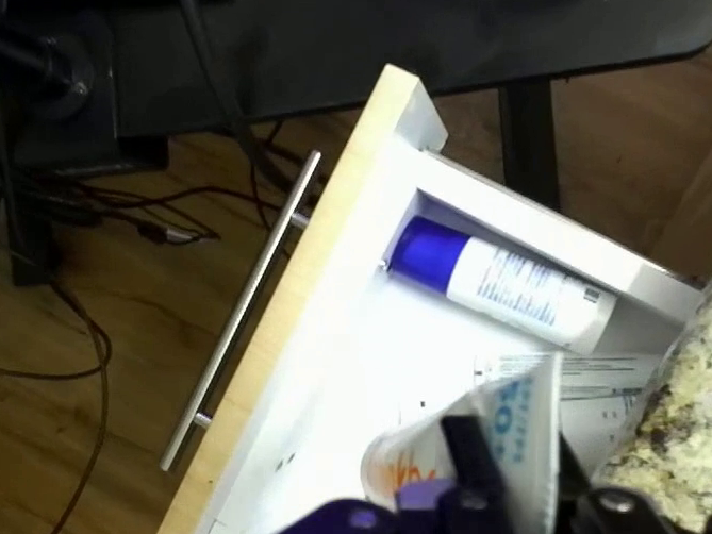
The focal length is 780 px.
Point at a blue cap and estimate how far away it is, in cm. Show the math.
Pixel: (431, 245)
Edges: (398, 240), (455, 264)
Apparent size = sqrt((455 - 398)^2 + (264 - 240)^2) = 62 px
True size ≈ 3.4 cm
Distance from the camera = focal length * true size / apparent size = 780 * 3.4 / 62 = 42.8 cm
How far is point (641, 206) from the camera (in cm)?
111.3
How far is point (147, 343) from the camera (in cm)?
131.5
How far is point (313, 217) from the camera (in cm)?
38.8
